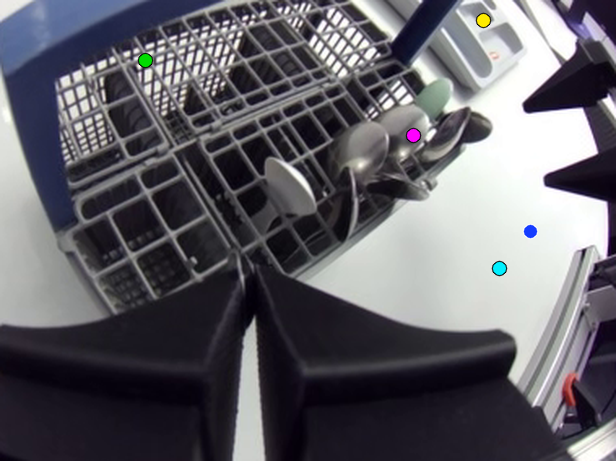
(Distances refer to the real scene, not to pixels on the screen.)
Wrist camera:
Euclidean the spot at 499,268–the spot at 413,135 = 10.9 inches.
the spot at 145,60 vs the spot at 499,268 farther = The spot at 499,268.
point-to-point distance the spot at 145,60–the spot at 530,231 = 18.4 inches.
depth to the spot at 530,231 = 16.6 inches.
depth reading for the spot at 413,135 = 6.8 inches.
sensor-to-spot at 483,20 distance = 20.2 inches.
